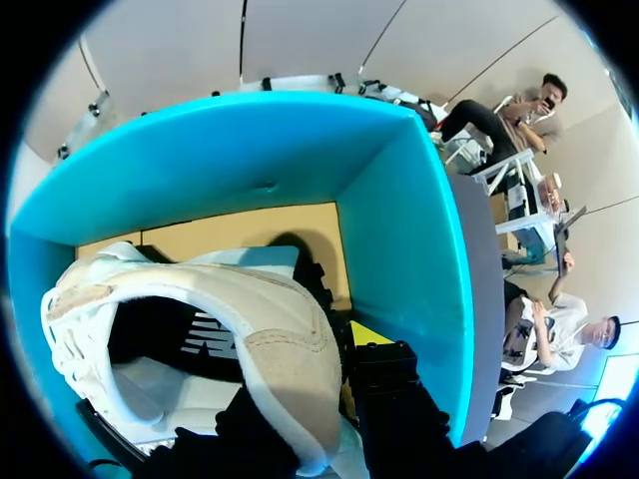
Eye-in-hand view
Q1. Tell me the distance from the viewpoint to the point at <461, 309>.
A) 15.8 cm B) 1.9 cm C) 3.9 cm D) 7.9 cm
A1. D)

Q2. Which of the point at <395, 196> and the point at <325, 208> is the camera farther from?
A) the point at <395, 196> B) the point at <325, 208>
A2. B)

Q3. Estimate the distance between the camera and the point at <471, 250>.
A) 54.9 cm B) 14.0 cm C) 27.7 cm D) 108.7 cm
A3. C)

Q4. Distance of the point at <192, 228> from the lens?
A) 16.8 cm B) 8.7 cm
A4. A)

